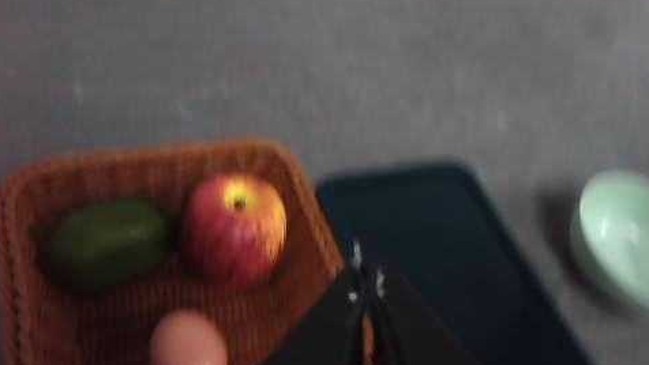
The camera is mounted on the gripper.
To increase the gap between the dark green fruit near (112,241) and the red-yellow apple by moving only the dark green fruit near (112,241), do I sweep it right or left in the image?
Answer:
Left.
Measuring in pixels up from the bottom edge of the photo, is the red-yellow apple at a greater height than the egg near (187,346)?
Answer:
Yes.
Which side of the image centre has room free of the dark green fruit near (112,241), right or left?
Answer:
Right.
